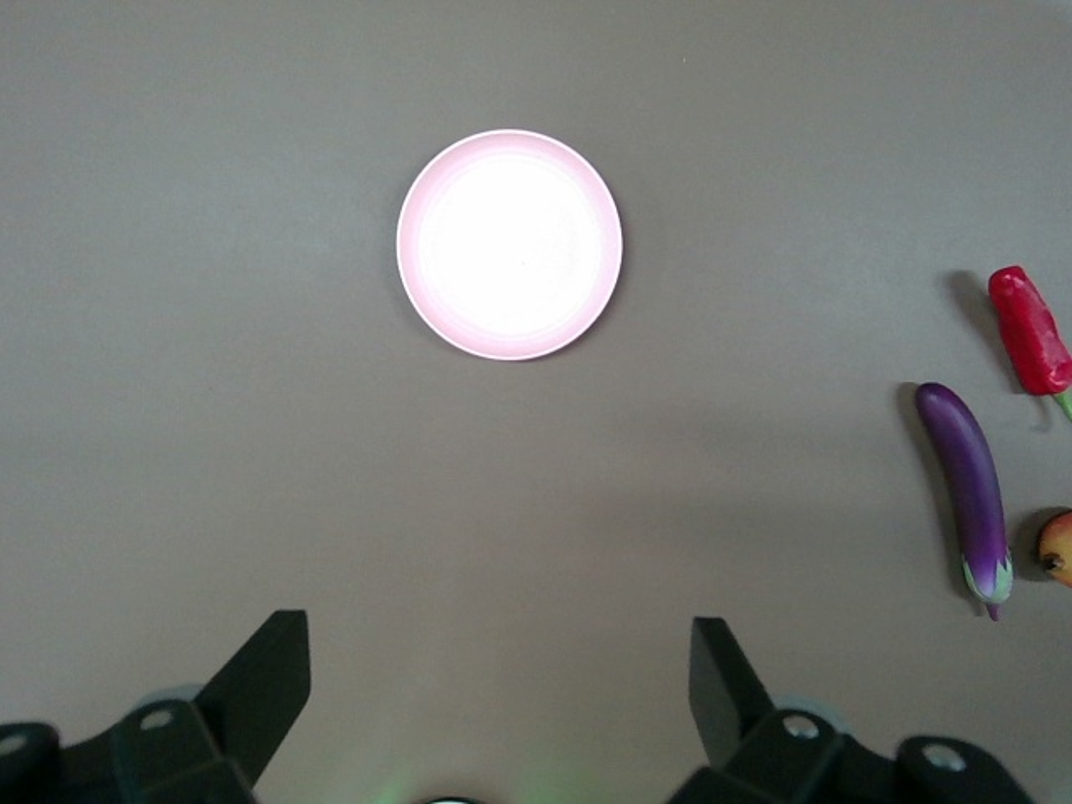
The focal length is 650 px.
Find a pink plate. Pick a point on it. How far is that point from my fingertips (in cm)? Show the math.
Where the fingertips would meet: at (500, 654), depth ≈ 16.4 cm
Pink plate: at (508, 225), depth ≈ 58.1 cm
Ahead = object depth − fingertip depth = 58.1 − 16.4 = 41.7 cm
Right of the fingertips ≈ -1.9 cm
Down from the fingertips ≈ -22.7 cm
Total distance = √(ahead² + right² + down²) = √(41.7² + (-1.9)² + (-22.7)²) = 47.5 cm
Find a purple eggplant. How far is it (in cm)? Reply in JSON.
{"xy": [958, 439], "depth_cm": 58.0}
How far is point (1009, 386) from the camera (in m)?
0.61
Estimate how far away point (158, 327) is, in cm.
60.2
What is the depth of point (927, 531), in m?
0.63
